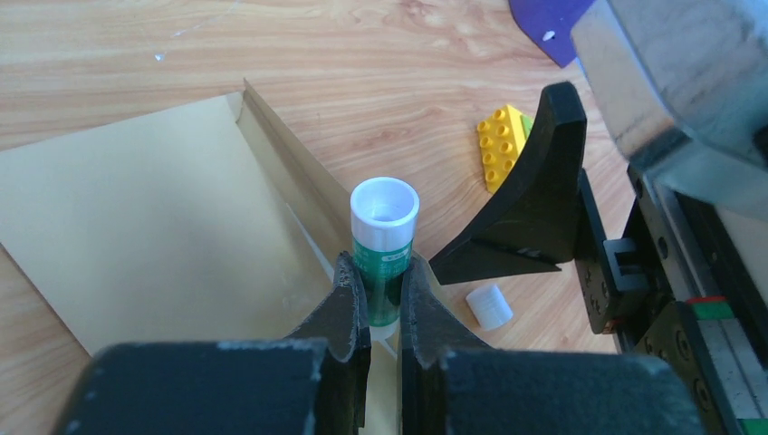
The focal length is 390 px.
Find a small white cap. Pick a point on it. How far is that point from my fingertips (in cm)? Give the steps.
Where the fingertips would meet: at (387, 267), depth ≈ 14.9 cm
Small white cap: at (489, 307), depth ≈ 22.1 cm
Forward = object depth - fingertip depth = 22.1 - 14.9 = 7.2 cm
Right of the fingertips ≈ 5.7 cm
Down from the fingertips ≈ 3.2 cm
Distance = √(forward² + right² + down²) = √(7.2² + 5.7² + 3.2²) = 9.7 cm
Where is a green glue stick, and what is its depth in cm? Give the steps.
Position in the image: (385, 199)
Edge pixels: (353, 258), (409, 258)
Apparent span = 409 - 353 = 56 px
Physical span ≈ 1.7 cm
Depth = focal length × physical span / apparent span = 390 × 1.7 / 56 = 11.8 cm
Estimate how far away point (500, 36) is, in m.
0.435
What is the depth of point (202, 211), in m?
0.158
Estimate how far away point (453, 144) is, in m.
0.292
